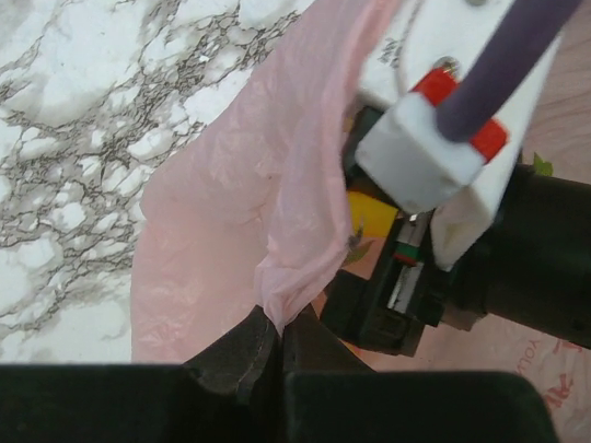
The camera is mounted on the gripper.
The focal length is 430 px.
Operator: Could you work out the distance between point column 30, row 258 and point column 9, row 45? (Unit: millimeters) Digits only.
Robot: 189
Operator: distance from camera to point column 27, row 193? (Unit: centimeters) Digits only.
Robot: 37.1
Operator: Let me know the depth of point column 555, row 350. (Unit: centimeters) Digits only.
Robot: 30.4
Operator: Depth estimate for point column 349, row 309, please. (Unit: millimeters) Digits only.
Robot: 138
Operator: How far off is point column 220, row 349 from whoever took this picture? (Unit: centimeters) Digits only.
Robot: 8.8
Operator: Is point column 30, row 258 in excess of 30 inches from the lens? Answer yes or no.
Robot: No
